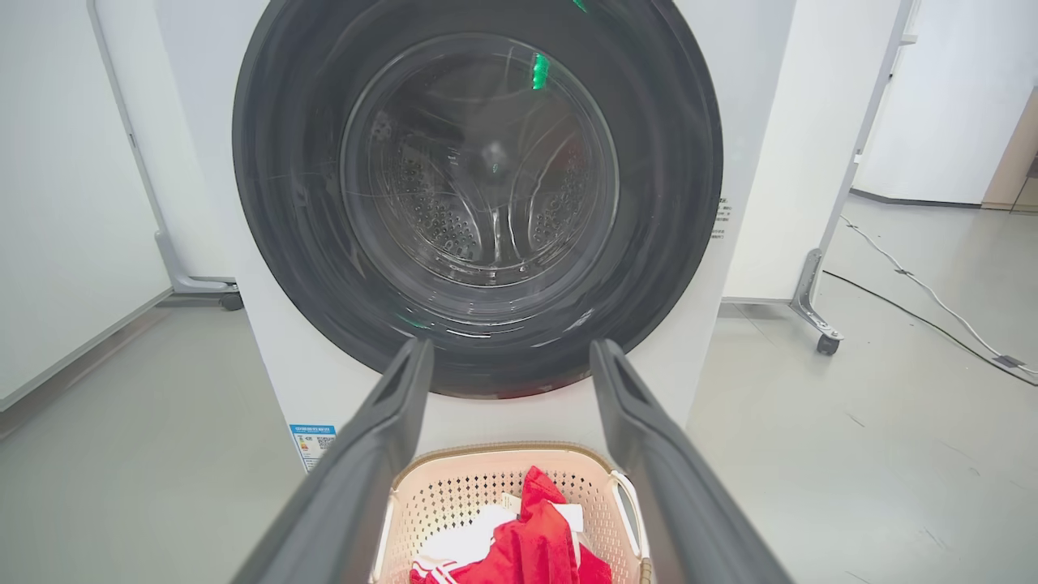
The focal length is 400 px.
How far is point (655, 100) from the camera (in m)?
0.350
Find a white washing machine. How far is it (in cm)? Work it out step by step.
Position in the image: (477, 156)
Opposite edges: (225, 232), (736, 232)
Size in the image = 736 − 225 = 511 px
Real size ≈ 55.7 cm
Depth = focal length × real size ÷ size in the image = 400 × 55.7 ÷ 511 = 43.6 cm
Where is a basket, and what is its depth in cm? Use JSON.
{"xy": [456, 479], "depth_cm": 50.8}
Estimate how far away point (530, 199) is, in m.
0.457
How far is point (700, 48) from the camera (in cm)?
35.1
